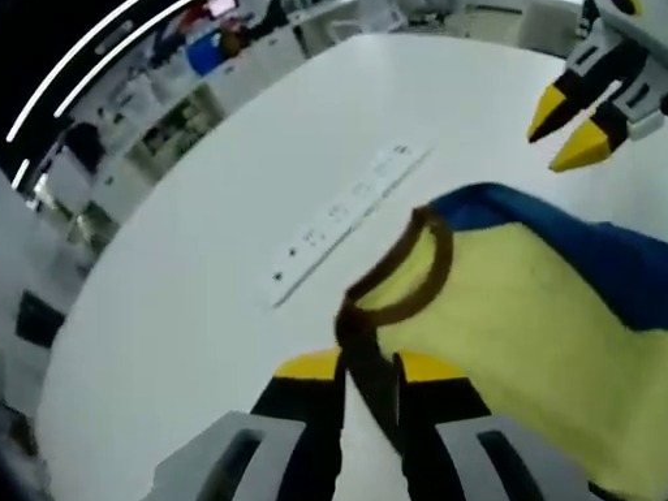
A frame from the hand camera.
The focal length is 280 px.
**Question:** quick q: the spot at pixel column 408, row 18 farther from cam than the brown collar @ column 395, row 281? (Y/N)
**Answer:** Y

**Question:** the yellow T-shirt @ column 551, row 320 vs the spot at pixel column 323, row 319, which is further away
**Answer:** The farther one is the spot at pixel column 323, row 319.

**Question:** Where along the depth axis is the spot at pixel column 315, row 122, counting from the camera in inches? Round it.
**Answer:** The camera is 19 in from the spot at pixel column 315, row 122.

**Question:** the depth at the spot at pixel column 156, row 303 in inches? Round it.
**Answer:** Maybe 15 in.

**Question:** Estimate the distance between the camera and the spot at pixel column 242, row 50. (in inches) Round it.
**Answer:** Approximately 63 in.

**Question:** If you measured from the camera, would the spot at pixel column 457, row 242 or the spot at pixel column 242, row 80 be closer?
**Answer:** The spot at pixel column 457, row 242, it seems.

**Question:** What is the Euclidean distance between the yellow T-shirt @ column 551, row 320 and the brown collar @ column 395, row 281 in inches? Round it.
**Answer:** Straight line: 6 in.

